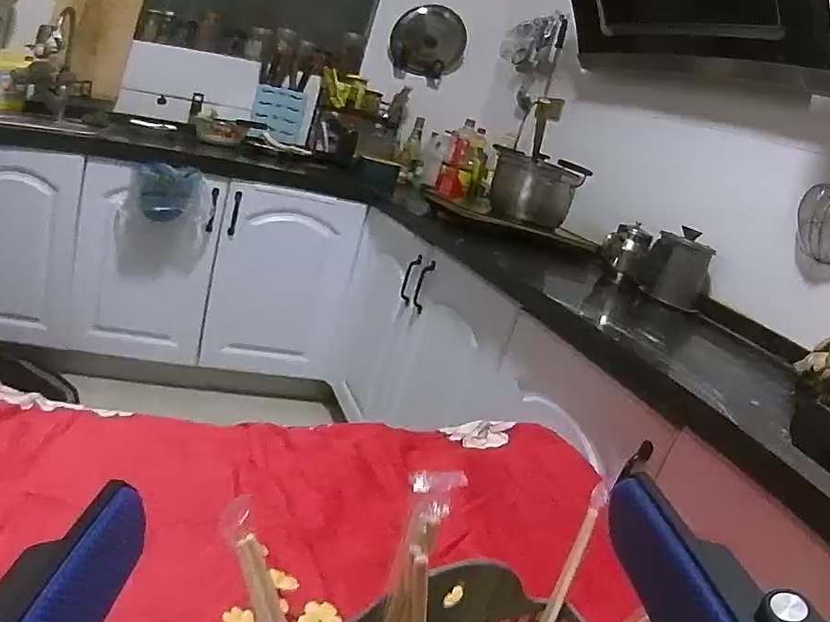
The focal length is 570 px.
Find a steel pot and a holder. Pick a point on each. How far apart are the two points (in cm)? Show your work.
Steel pot: at (531, 192), depth: about 134.8 cm
Holder: at (479, 615), depth: about 25.8 cm
Gap in the image plane: about 60.1 cm
Depth gap = 134.8 - 25.8 = 109.0 cm
Distance = sqrt(gap in the image plane^2 + depth gap^2) = sqrt(60.1^2 + 109.0^2) = 124.5 cm
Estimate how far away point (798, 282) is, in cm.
91.9
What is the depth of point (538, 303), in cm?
85.7
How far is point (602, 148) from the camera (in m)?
1.53
